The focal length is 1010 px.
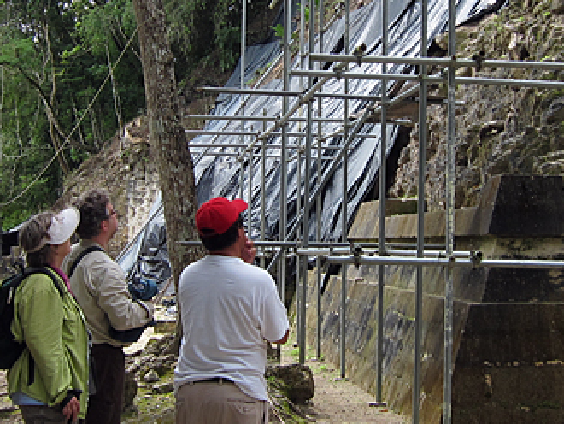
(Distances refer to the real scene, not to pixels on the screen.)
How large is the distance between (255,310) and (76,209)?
1172mm

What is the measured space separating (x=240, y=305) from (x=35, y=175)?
25.6 m

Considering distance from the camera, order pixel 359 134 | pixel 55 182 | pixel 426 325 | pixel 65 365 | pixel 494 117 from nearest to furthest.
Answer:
pixel 65 365, pixel 426 325, pixel 494 117, pixel 359 134, pixel 55 182

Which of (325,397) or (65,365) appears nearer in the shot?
(65,365)

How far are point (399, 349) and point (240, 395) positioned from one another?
4.77m

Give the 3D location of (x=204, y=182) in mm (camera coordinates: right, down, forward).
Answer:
(-1376, -541, 17997)

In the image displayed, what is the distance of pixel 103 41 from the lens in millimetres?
25885

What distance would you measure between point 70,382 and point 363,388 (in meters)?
5.41

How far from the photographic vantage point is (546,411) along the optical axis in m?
6.63

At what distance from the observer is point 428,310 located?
301 inches

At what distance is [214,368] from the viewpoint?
3.57m

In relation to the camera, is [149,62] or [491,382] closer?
[491,382]

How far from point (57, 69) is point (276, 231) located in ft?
48.6

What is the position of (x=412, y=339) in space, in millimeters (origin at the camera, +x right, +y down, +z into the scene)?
(1031, 997, 7968)

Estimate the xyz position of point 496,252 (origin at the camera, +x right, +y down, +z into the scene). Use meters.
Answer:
(1.49, 0.28, 6.97)

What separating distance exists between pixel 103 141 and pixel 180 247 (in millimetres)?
19107

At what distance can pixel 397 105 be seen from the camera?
10.1 meters

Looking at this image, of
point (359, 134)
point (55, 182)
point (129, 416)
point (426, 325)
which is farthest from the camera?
point (55, 182)

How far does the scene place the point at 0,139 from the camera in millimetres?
28205

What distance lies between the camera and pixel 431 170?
1024cm

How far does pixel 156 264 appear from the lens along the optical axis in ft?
58.3

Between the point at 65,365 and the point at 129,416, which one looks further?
the point at 129,416

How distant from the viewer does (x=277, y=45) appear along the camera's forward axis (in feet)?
63.4
